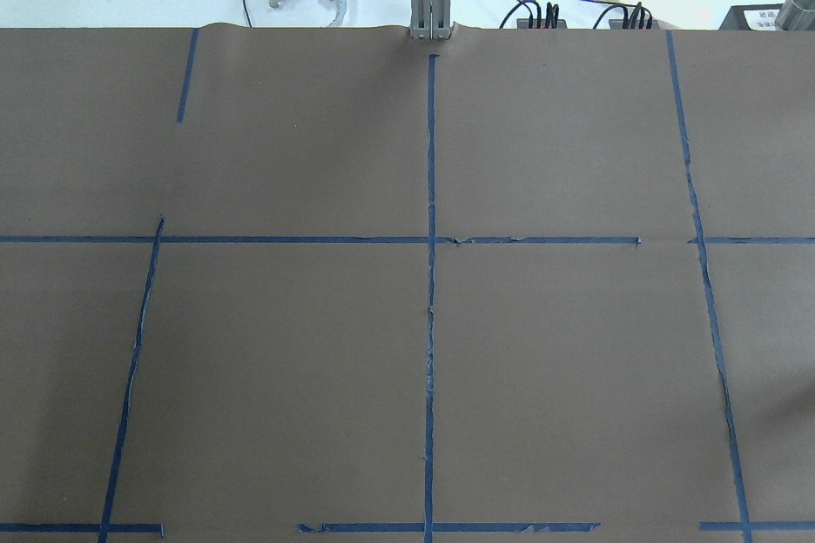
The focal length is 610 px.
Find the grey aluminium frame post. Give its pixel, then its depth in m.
(429, 19), 0.994 m
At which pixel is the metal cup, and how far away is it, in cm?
(795, 15), 107.4 cm
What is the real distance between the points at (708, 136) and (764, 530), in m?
0.591
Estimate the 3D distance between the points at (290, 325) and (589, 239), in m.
0.450
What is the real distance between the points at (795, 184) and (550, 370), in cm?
49.2
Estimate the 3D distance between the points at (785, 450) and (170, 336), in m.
0.836
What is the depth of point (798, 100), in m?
0.986
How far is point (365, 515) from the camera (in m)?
0.761
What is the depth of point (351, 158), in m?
0.946
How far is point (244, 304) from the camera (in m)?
0.858
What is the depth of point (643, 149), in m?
0.957
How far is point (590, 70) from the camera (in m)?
1.012
